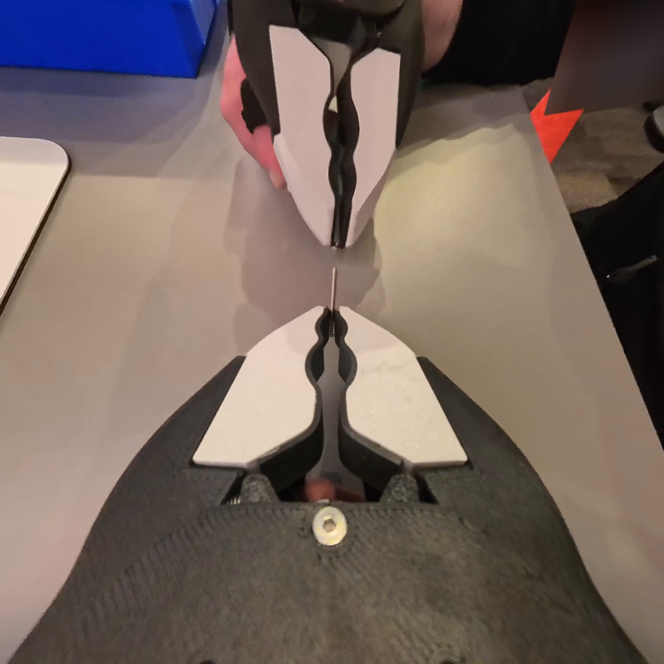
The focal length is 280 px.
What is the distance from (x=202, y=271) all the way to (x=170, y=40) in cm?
20.8

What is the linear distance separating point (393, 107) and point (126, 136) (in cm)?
22.0

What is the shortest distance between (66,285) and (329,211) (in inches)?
6.80

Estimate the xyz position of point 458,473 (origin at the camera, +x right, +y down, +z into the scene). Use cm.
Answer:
(2.8, 3.1, 6.1)

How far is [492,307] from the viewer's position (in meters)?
0.188

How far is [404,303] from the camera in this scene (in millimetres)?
185

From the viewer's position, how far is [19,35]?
0.739 ft

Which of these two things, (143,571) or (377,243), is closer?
(143,571)

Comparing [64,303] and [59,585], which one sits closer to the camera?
[59,585]

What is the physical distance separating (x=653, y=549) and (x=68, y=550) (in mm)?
285

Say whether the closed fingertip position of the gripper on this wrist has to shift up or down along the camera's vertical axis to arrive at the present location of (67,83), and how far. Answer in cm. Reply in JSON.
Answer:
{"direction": "up", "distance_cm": 20.7}

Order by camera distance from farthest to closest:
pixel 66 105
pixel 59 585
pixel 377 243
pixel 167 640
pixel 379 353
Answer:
1. pixel 66 105
2. pixel 377 243
3. pixel 59 585
4. pixel 379 353
5. pixel 167 640

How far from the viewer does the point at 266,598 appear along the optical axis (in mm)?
41

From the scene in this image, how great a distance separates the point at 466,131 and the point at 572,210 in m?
1.540

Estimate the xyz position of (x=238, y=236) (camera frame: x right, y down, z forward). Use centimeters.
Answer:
(-6.6, -6.8, 19.7)

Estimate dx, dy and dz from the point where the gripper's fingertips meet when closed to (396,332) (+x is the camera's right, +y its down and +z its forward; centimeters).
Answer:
(4.1, 1.1, 3.5)

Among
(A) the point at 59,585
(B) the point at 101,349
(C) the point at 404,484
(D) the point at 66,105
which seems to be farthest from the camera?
(D) the point at 66,105

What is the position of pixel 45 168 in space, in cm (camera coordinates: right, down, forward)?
(-20.9, -12.0, 20.4)

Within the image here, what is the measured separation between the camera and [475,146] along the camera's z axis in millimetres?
245

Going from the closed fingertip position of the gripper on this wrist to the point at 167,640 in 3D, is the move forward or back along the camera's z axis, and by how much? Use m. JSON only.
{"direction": "back", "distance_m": 0.105}

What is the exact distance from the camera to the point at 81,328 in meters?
0.166

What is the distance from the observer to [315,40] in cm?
14.1

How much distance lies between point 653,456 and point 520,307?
108mm

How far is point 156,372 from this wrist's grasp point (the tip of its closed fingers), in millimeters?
108

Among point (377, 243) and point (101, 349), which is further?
point (377, 243)

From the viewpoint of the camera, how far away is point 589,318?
189 mm

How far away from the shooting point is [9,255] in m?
0.177
